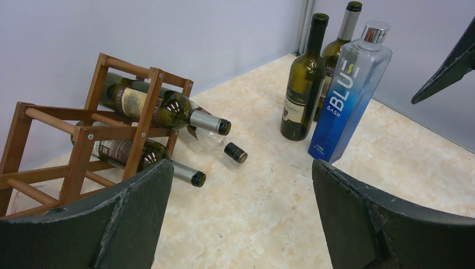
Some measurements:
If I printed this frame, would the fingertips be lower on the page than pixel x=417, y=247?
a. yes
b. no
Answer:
b
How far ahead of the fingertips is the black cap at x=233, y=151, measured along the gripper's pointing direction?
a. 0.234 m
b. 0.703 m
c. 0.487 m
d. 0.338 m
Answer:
a
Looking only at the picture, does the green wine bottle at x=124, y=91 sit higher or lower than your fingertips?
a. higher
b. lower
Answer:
a
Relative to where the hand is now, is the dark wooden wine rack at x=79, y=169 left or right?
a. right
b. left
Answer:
b
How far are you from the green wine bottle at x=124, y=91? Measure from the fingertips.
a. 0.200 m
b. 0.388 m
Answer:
b
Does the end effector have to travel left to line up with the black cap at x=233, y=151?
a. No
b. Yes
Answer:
b
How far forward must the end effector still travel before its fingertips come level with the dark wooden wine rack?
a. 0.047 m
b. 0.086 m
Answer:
b
